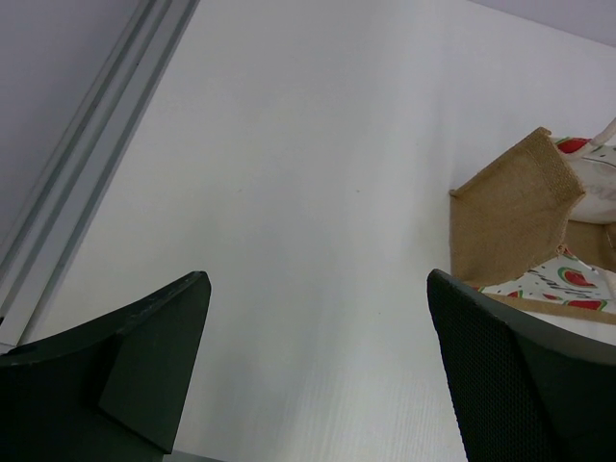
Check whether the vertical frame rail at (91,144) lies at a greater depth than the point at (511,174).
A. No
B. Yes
B
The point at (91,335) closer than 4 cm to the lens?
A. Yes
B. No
B
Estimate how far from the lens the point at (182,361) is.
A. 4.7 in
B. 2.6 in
A
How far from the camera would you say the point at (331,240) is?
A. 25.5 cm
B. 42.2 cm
B
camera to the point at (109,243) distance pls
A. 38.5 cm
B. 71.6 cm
A
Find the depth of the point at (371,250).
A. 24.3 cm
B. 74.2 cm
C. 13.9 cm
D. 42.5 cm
D
